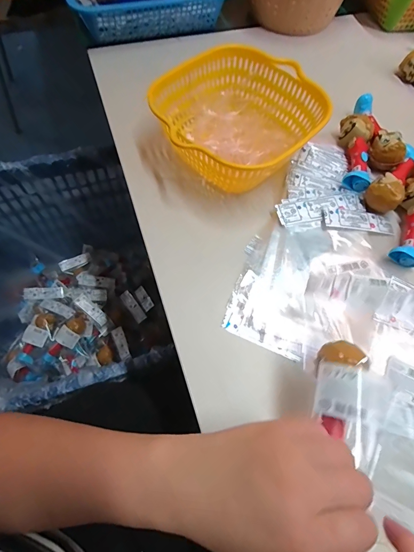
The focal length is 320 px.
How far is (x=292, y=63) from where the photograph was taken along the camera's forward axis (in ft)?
1.43

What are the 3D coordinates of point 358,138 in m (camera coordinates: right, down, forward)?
(0.214, -0.195, 0.453)

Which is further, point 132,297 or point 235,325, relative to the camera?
point 132,297

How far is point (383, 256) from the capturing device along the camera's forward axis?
40.0cm

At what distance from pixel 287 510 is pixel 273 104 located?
19.08 inches

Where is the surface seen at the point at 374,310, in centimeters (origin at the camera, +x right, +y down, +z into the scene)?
(19.4, 4.0, 37.0)

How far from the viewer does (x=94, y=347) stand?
831 mm

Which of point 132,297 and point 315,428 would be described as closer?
point 315,428

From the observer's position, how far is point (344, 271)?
0.38m

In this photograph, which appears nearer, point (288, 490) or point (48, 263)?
point (288, 490)

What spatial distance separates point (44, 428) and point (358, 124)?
52.3 centimetres

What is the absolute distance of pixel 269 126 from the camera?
0.48 metres

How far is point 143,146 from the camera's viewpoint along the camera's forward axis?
0.46 metres

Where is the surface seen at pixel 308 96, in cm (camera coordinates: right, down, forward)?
(13.7, -24.2, 43.2)

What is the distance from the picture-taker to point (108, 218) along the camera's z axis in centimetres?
111.8

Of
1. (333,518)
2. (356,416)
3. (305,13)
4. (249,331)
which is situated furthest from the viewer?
(305,13)

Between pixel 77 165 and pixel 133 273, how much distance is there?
360mm

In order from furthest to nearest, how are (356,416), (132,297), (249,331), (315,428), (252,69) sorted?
(132,297) → (252,69) → (249,331) → (356,416) → (315,428)

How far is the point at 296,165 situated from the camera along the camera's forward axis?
44.8 centimetres

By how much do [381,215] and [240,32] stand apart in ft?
1.57

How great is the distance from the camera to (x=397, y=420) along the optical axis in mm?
318

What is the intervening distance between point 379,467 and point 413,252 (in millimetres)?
241

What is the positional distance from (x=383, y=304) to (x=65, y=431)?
0.35 meters
